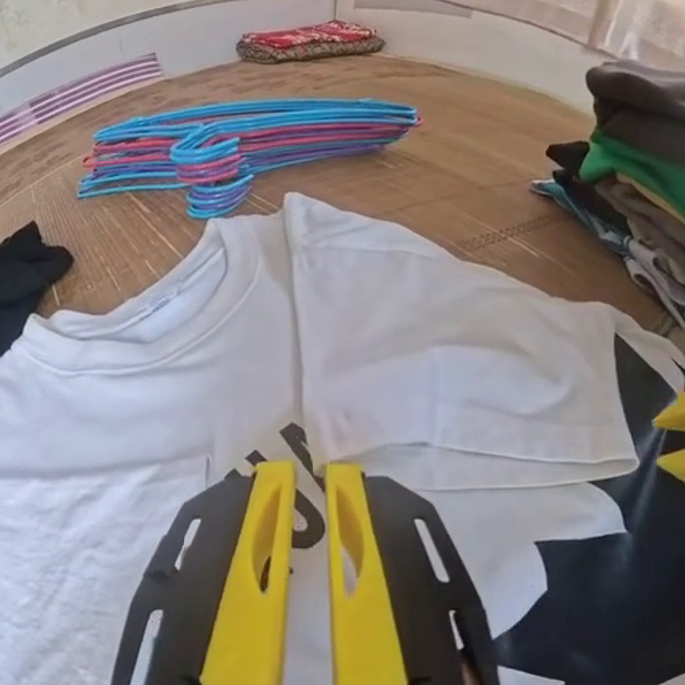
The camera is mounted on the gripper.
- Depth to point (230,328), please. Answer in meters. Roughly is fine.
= 0.29
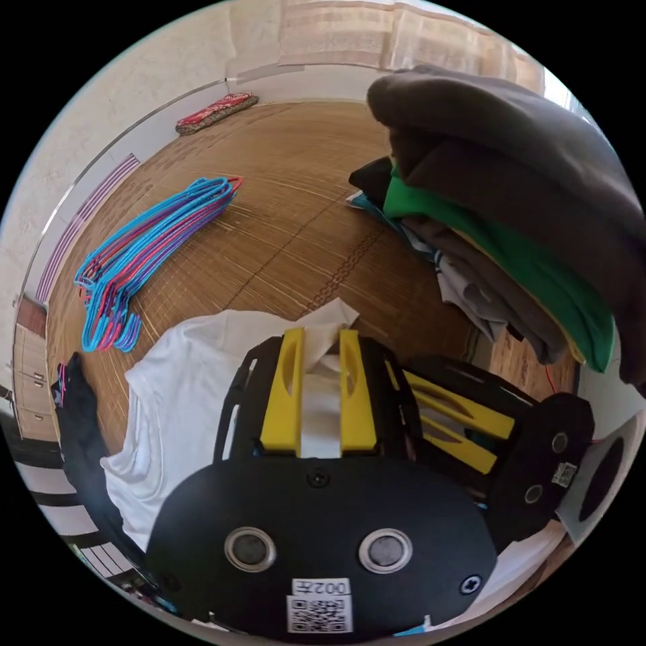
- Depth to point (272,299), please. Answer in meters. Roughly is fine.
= 0.23
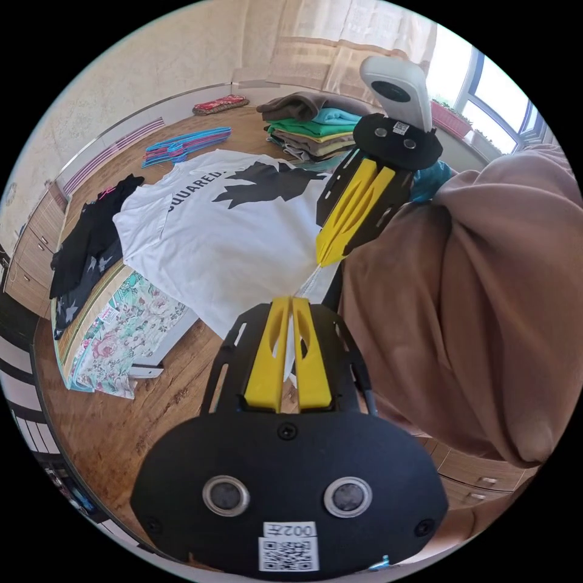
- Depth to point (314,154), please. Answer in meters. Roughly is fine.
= 0.56
